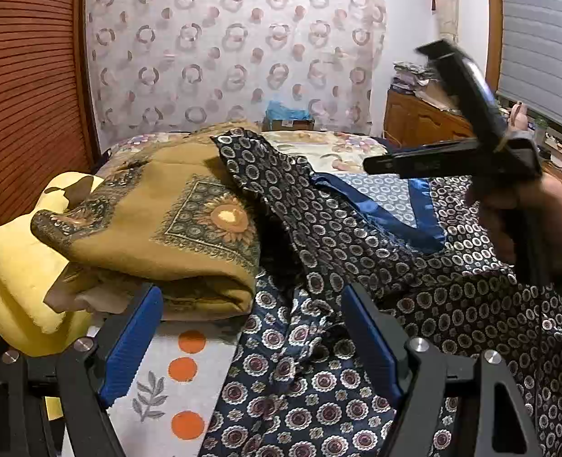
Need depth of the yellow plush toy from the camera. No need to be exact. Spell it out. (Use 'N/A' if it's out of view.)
twenty-six centimetres
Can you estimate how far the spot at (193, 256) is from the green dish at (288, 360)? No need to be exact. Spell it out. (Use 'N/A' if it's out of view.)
N/A
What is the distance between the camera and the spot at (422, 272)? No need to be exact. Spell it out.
twenty-seven centimetres
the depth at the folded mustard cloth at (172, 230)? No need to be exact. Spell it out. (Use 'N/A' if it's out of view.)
twenty-one centimetres
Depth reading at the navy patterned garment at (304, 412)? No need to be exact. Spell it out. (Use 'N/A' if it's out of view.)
fifteen centimetres
